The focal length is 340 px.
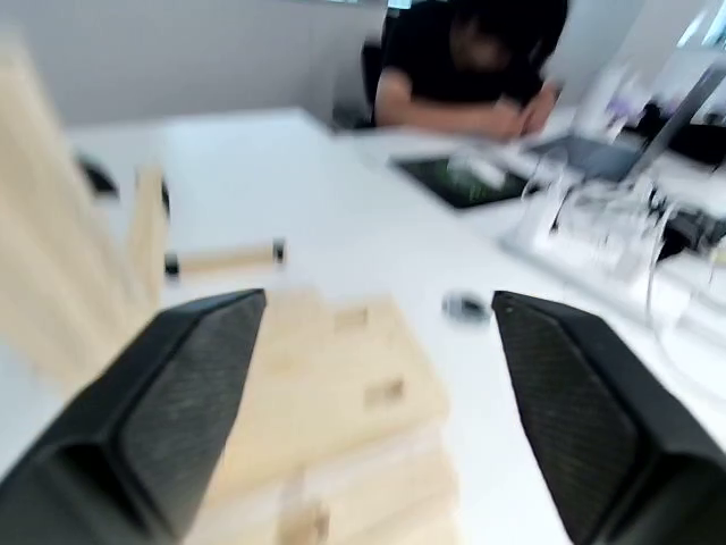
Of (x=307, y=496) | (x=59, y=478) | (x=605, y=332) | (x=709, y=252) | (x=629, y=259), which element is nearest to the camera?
(x=59, y=478)

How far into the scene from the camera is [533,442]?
7.9 cm

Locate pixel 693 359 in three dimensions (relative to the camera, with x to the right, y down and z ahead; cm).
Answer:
(36.4, 7.8, 38.2)

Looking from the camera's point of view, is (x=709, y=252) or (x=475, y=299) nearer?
(x=475, y=299)

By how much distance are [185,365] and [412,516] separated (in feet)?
0.691

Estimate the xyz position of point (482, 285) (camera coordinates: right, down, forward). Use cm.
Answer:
(15.5, -0.6, 46.3)

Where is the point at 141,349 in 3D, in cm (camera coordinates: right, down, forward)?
(-4.1, 1.1, 6.2)

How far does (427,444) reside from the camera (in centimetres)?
25.4

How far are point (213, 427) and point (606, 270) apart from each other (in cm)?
53.2

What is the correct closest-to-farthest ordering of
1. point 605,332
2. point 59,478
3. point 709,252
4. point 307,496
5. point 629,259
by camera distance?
point 59,478, point 605,332, point 307,496, point 629,259, point 709,252

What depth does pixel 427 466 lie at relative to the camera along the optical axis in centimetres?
24.2

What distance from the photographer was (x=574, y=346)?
0.206 ft

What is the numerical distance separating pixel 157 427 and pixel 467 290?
42.7cm

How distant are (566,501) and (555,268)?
1.509 ft

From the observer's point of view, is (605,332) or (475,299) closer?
(605,332)

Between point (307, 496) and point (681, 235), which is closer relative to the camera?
point (307, 496)

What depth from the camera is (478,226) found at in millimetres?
602

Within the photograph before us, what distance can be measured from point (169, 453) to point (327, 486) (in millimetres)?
192

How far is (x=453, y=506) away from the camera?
8.86 inches

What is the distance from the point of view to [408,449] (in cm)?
24.9

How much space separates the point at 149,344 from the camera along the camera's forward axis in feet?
0.206

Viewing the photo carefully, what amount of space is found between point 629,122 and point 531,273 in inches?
38.87

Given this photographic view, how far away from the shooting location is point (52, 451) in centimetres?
4.5
